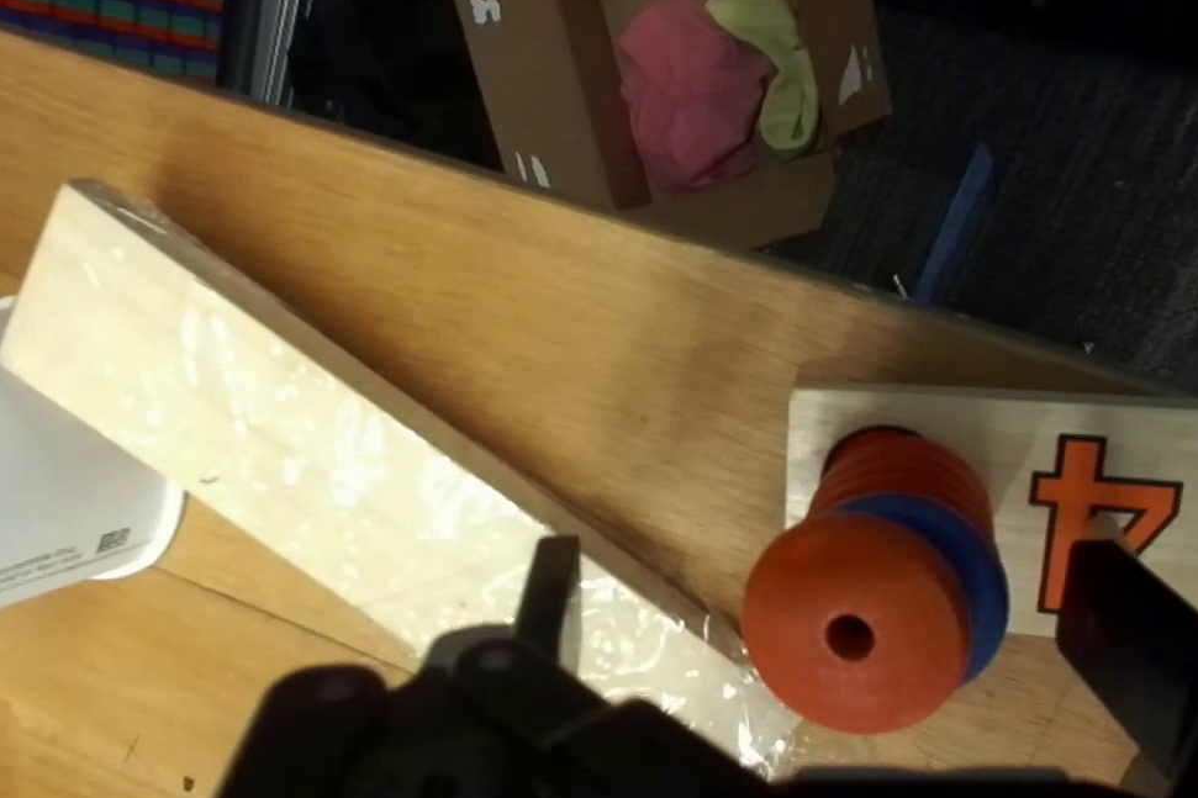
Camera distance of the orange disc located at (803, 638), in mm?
146
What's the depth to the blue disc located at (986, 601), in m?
0.15
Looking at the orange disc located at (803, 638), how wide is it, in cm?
4
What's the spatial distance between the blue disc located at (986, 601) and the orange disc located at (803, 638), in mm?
33
